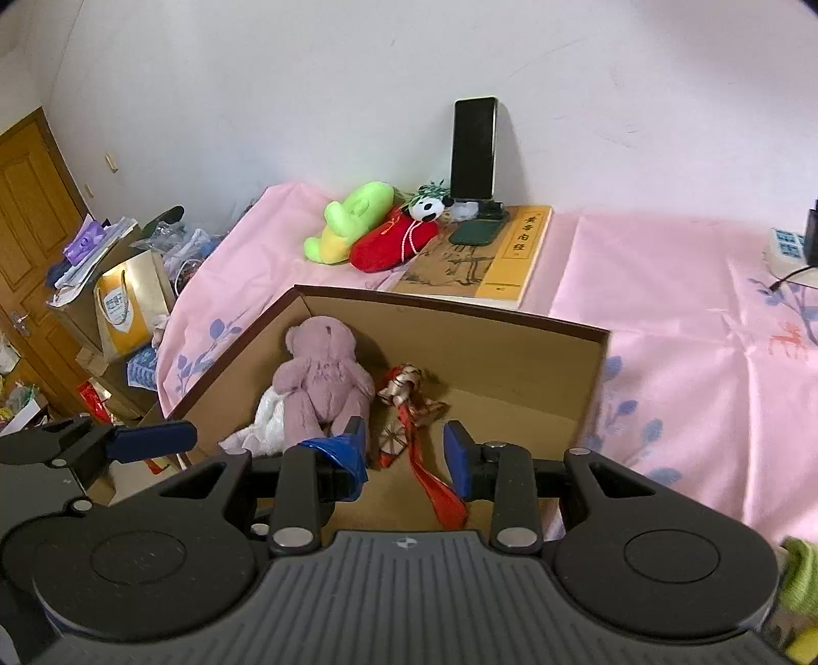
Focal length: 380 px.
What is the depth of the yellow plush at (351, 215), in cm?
70.2
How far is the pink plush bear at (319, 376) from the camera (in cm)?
36.7
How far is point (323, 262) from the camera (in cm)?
67.5
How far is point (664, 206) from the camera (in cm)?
47.9
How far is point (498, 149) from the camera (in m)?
0.56
